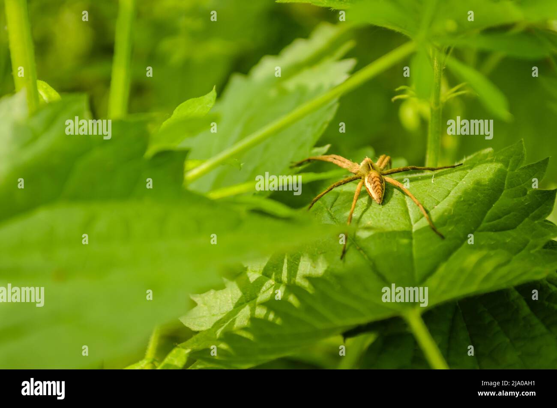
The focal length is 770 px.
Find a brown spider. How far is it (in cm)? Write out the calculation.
Position in the image: (371, 181)
Edge pixels: (292, 166), (461, 164)
Apparent size = √((461 − 292)² + (166 − 164)²) = 169 px
Actual size ≈ 4.1 cm
Distance = focal length × actual size ÷ apparent size = 770 × 4.1 ÷ 169 = 18.7 cm
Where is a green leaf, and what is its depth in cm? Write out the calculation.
Position in the image: (272, 104)
Edge pixels: (194, 189), (344, 29)
Apparent size = √((344 − 194)² + (189 − 29)²) = 219 px
Actual size ≈ 6.9 cm
Distance = focal length × actual size ÷ apparent size = 770 × 6.9 ÷ 219 = 24.3 cm
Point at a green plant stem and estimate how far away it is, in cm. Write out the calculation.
Position in the image: (303, 110)
Edge pixels: (185, 180), (414, 45)
Apparent size = √((414 − 185)² + (180 − 45)²) = 266 px
Actual size ≈ 6.3 cm
Distance = focal length × actual size ÷ apparent size = 770 × 6.3 ÷ 266 = 18.2 cm
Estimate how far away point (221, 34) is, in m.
0.352
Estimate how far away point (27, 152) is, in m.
0.147
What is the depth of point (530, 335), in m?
0.171
